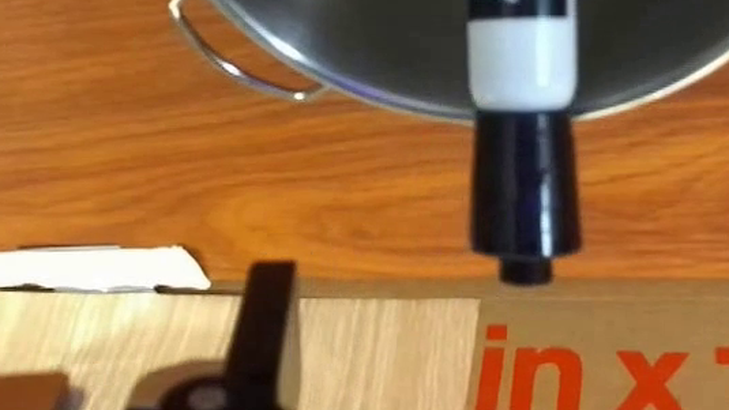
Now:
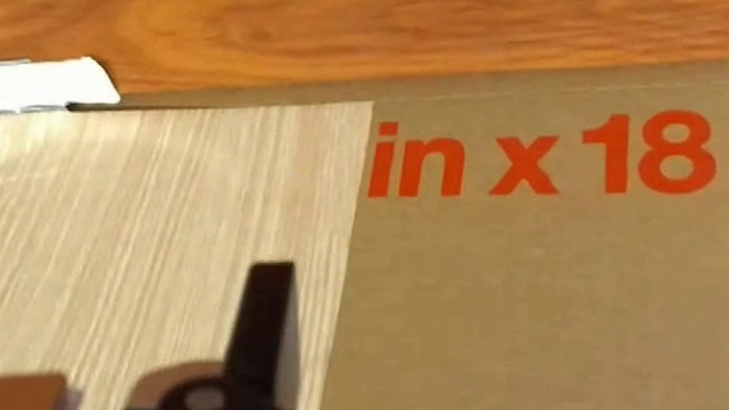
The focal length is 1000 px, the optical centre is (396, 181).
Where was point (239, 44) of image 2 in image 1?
[337, 240]
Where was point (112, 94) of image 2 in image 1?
[202, 280]
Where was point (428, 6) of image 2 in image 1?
hidden
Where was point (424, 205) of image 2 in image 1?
out of view
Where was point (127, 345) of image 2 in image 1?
out of view
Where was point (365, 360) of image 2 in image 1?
out of view
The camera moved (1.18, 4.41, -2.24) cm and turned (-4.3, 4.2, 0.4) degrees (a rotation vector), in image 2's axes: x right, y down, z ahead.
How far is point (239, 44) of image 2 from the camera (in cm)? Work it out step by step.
In image 1: (337, 240)
Lens distortion: small
With the camera's turn undone = (337, 240) rotated by (4.3, -4.2, -0.4) degrees = (263, 166)
Disparity in y = 166 - 44 = 122 px
Pixels from centre = 166 - 181 = -15 px
Depth = (focal length * move down - pixels from centre * move ahead) / disparity = (1000 * 4.41 - (-15) * (-2.24)) / 122 = (4410 - 33.6) / 122 = 4376.4 / 122 = 35.9 cm
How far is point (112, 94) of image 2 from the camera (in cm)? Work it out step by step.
In image 1: (202, 280)
Lens distortion: small
With the camera's turn undone = (202, 280) rotated by (4.3, -4.2, -0.4) degrees = (126, 207)
Disparity in y = 207 - 94 = 113 px
Pixels from centre = 207 - 181 = 26 px
Depth = (focal length * move down - pixels from centre * move ahead) / disparity = (1000 * 4.41 - 26 * (-2.24)) / 113 = (4410 - (-58.24)) / 113 = 4468.24 / 113 = 39.5 cm
